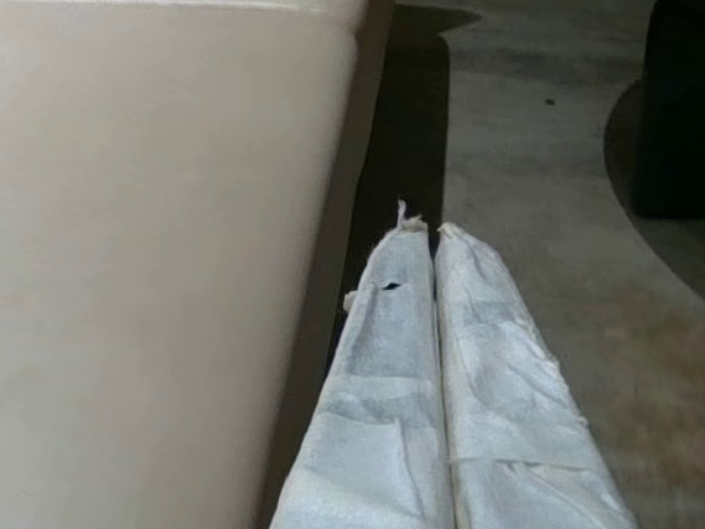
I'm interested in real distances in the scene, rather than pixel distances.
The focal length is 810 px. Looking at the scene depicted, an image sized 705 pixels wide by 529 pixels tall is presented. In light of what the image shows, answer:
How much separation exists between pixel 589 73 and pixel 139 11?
1088 millimetres

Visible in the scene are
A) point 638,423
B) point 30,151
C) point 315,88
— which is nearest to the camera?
point 30,151

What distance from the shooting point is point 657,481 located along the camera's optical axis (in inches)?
34.76

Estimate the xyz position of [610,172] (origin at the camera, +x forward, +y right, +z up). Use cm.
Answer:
(134.5, 43.1, 15.2)

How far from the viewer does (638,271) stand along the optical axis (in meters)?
1.153

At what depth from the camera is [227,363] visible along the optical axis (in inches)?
16.48

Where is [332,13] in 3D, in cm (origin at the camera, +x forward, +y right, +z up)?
(79.3, -2.0, 24.5)

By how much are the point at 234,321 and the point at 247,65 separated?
1.021 feet

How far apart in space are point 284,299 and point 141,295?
0.264 ft

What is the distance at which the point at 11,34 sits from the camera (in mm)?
711

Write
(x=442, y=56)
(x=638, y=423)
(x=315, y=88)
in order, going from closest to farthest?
1. (x=315, y=88)
2. (x=638, y=423)
3. (x=442, y=56)

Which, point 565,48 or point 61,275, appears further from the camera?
point 565,48

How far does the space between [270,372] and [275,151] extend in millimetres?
206

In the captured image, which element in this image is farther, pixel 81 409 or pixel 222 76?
pixel 222 76

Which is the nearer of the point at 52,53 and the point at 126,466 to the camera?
the point at 126,466

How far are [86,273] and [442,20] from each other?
4.800 ft

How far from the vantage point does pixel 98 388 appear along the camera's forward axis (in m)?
0.394

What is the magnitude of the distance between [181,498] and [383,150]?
1.059m

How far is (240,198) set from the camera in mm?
528

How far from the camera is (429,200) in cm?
126.6

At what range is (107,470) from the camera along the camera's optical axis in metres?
0.357

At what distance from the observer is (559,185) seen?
1310 millimetres

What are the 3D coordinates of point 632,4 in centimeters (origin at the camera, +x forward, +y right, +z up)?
(185.3, 64.2, 59.5)
